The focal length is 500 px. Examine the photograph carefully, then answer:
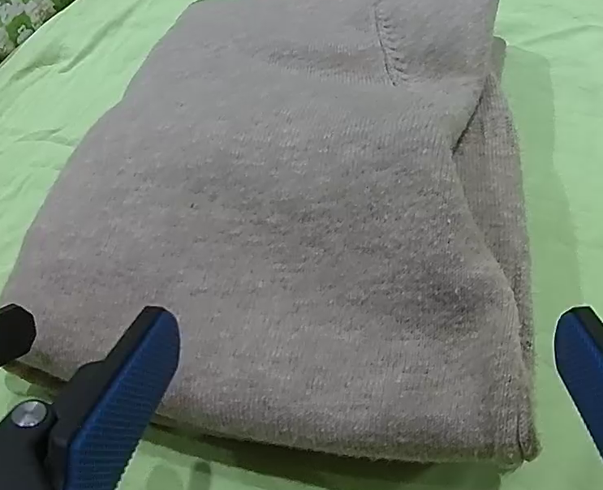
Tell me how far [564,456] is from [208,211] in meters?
0.16

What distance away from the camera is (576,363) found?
93 millimetres

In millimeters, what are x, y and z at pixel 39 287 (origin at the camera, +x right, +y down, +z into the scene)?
(-111, 21, 191)

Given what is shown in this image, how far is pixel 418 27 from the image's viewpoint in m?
0.24

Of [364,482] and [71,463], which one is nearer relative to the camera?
[71,463]

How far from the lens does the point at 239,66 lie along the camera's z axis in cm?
25.6

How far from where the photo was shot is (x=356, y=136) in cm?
18.5

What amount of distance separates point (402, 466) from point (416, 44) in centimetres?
19.6

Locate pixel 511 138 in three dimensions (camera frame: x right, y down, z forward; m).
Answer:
(0.090, -0.045, 0.198)

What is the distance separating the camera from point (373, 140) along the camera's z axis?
181 millimetres

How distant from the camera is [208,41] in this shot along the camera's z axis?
11.26 inches

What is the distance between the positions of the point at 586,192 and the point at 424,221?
110 mm

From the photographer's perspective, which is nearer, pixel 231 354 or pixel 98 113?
pixel 231 354

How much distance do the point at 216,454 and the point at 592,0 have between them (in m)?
0.36

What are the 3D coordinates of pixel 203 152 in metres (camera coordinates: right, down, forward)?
(-0.042, -0.038, 0.207)

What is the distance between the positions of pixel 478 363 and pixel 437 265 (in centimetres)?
3.4

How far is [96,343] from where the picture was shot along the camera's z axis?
6.67 inches

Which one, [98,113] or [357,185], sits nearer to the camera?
[357,185]

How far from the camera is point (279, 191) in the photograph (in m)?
0.18

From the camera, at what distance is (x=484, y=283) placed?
0.482ft

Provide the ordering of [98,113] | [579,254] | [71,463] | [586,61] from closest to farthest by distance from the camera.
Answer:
[71,463], [579,254], [586,61], [98,113]

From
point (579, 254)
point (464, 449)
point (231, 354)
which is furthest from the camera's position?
point (579, 254)

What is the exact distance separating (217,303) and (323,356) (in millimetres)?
43
